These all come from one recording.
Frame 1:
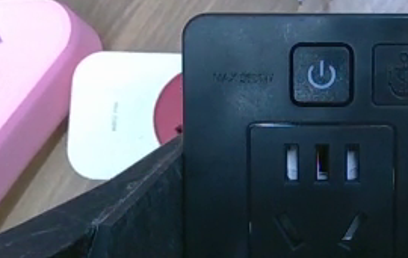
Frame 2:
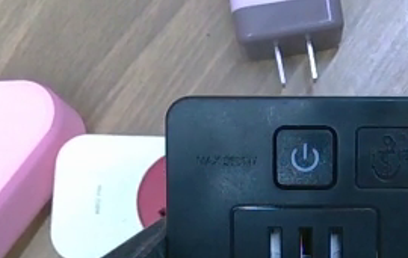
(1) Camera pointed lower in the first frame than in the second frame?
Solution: Yes
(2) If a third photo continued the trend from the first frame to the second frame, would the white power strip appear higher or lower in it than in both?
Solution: Lower
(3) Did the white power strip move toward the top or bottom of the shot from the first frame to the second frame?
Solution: Bottom
